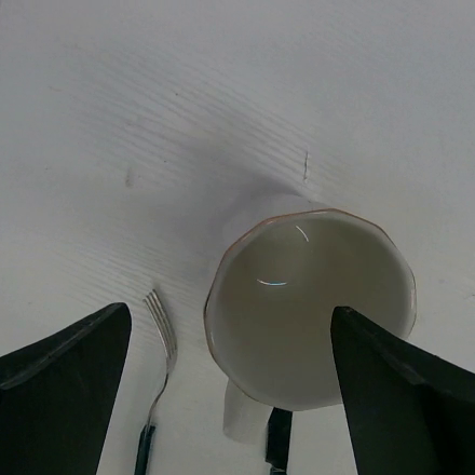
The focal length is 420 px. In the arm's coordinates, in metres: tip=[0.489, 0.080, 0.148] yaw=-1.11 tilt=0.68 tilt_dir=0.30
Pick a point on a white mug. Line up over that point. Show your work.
White mug: at (301, 258)
Going straight down, the gripper lands at: (213, 253)
Offset right in the picture ~ 0.055 m
Offset up in the picture ~ -0.003 m
Picture right, in the arm's axes = (cos(yaw), sin(yaw)) = (cos(-1.11), sin(-1.11)) = (0.445, -0.896)
Picture up, in the arm's axes = (-sin(yaw), cos(yaw)) = (0.896, 0.445)
Move = offset right * picture right + offset up * picture up = 0.055 * (0.445, -0.896) + (-0.003) * (0.896, 0.445) = (0.022, -0.051) m
New position = tip + move = (0.489, 0.080) + (0.022, -0.051) = (0.511, 0.029) m
Distance to move = sqrt(0.022**2 + (-0.051)**2) = 0.056 m
Lined up to begin with (within 0.02 m)? 0.056 >= 0.02, so no
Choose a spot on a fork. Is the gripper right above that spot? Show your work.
Fork: at (153, 302)
Going straight down, the gripper lands at: (213, 253)
Offset right in the picture ~ -0.039 m
Offset up in the picture ~ -0.033 m
Picture right, in the arm's axes = (cos(yaw), sin(yaw)) = (cos(-1.11), sin(-1.11)) = (0.445, -0.896)
Picture up, in the arm's axes = (-sin(yaw), cos(yaw)) = (0.896, 0.445)
Move = offset right * picture right + offset up * picture up = -0.039 * (0.445, -0.896) + (-0.033) * (0.896, 0.445) = (-0.047, 0.020) m
New position = tip + move = (0.489, 0.080) + (-0.047, 0.020) = (0.442, 0.100) m
Distance to move = sqrt((-0.047)**2 + 0.020**2) = 0.051 m
Lined up (within 0.02 m)? 0.051 >= 0.02, so no
